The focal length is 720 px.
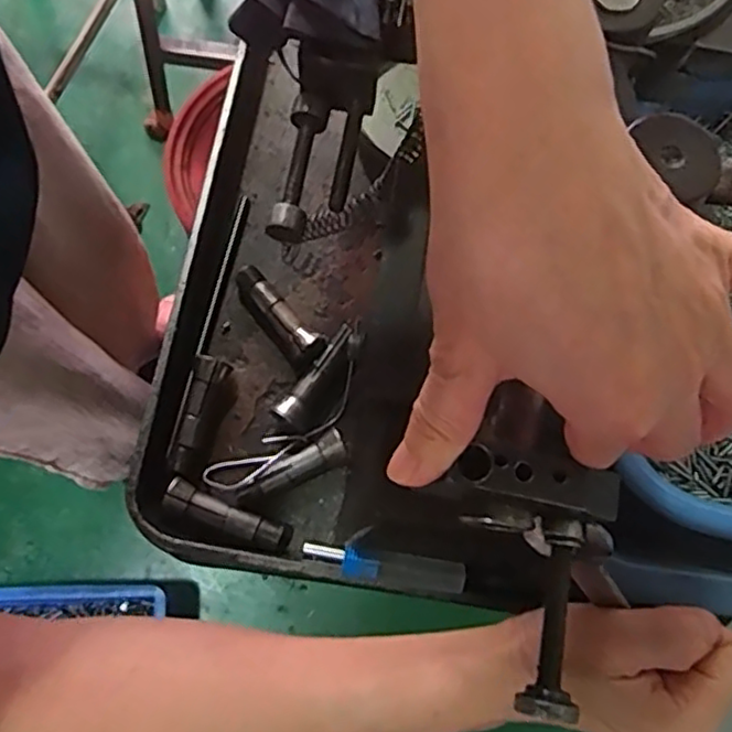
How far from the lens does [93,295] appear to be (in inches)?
29.53

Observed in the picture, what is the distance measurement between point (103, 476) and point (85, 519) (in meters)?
0.283

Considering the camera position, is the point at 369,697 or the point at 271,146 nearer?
the point at 369,697

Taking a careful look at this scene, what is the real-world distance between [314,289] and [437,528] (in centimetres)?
18.1

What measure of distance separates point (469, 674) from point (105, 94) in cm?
128.4

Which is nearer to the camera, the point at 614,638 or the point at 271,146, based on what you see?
the point at 614,638

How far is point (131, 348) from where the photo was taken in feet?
3.214

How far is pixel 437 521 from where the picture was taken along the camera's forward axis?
1.513 ft

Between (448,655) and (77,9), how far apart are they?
147.4cm

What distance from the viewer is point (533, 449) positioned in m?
0.224

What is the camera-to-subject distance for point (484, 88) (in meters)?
0.148

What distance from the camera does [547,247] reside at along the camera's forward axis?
0.513ft

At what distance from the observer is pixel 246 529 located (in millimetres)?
448

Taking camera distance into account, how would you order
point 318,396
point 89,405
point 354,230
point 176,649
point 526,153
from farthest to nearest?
point 89,405
point 354,230
point 318,396
point 176,649
point 526,153

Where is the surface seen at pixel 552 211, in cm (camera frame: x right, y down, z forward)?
(4.0, -3.3, 15.3)

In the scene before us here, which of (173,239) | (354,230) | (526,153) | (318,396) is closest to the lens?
(526,153)

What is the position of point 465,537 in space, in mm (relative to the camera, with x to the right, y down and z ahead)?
(63, 108, 457)

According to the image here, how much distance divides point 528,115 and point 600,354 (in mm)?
57

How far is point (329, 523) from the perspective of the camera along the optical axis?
45.9 cm

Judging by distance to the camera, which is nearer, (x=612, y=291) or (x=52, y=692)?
(x=612, y=291)

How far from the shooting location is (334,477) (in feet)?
1.526

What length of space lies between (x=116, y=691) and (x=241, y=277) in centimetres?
28.6

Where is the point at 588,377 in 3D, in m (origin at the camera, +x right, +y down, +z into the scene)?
(0.053, 0.003, 0.173)
